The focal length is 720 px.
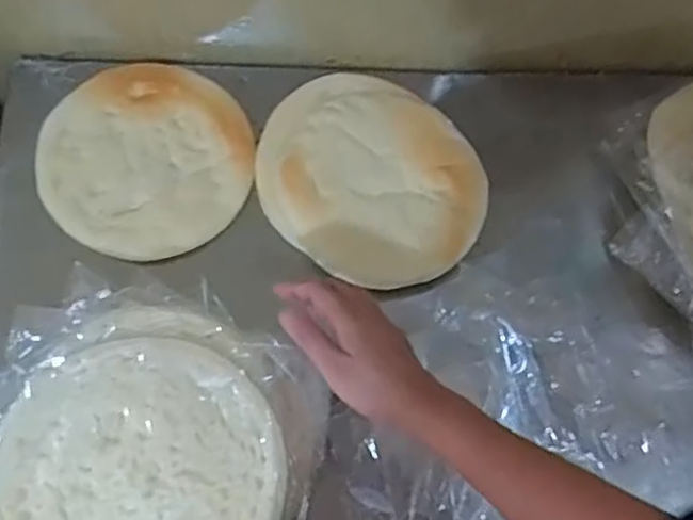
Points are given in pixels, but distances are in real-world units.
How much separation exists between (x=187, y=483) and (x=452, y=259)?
31.1 centimetres

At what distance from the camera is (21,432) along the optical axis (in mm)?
511

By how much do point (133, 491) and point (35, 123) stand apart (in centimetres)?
38.7

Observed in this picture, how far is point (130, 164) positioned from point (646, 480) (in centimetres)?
55.4

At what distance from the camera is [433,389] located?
18.29 inches

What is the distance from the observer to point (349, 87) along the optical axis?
0.730m

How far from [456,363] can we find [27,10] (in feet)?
1.829

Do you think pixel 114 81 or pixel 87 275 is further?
pixel 114 81

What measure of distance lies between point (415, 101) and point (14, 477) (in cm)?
48.6

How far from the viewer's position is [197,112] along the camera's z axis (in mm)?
709

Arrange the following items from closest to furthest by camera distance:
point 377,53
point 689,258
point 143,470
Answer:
point 143,470, point 689,258, point 377,53

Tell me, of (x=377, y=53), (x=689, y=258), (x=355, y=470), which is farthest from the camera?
(x=377, y=53)

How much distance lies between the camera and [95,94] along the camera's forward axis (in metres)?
0.706

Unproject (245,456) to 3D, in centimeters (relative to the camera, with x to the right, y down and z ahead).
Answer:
(-7.2, 14.1, 51.5)

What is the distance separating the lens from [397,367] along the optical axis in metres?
0.475

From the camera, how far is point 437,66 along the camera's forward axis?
77.0cm

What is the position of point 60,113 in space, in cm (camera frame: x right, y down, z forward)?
(-27.8, -14.2, 69.8)

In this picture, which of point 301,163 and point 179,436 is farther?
point 301,163

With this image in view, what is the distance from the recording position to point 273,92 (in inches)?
29.89

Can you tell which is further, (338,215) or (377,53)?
(377,53)

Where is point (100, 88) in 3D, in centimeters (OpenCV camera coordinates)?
(-24.2, -16.8, 70.8)

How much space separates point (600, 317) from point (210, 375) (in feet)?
1.432

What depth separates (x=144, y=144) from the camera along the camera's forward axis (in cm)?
69.8
